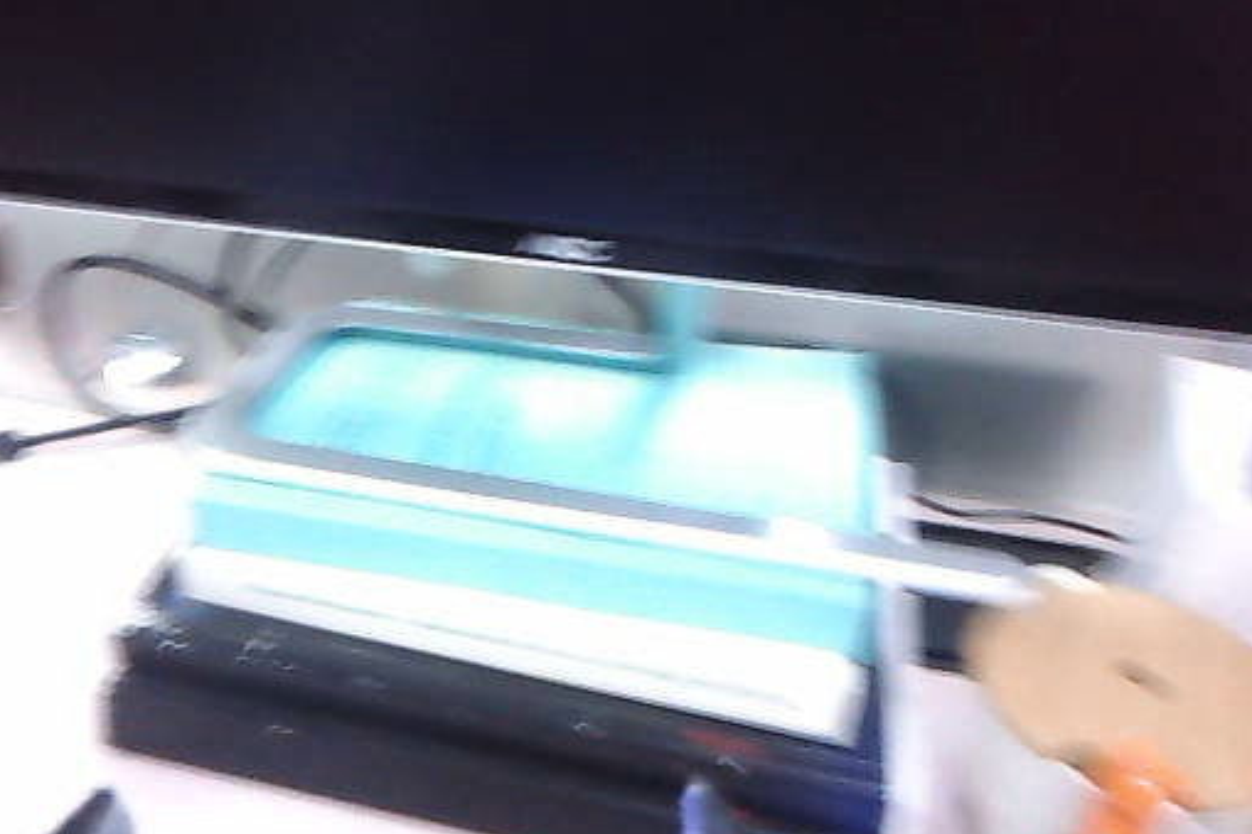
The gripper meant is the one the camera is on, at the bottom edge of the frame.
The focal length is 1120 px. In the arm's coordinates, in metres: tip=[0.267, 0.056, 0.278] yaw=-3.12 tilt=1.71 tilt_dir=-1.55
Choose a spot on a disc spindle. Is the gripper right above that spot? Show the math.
Disc spindle: pixel (1135, 729)
Going straight down, the gripper lands: below the image
Offset right in the image: about 0.200 m
Offset up in the image: about 0.209 m
Image right, in the arm's axes = (cos(yaw), sin(yaw)) = (cos(-3.12), sin(-3.12)) = (-1.000, -0.022)
Image up, in the arm's axes = (-sin(yaw), cos(yaw)) = (0.022, -1.000)
Move = offset right * image right + offset up * image up = 0.200 * (-1.000, -0.022) + 0.209 * (0.022, -1.000) = (-0.195, -0.213) m
Target = tip + move = (0.267, 0.056) + (-0.195, -0.213) = (0.072, -0.157) m
Distance to move = sqrt((-0.195)^2 + (-0.213)^2) = 0.289 m
Lined up (within 0.02 m)? 0.289 >= 0.02, so no
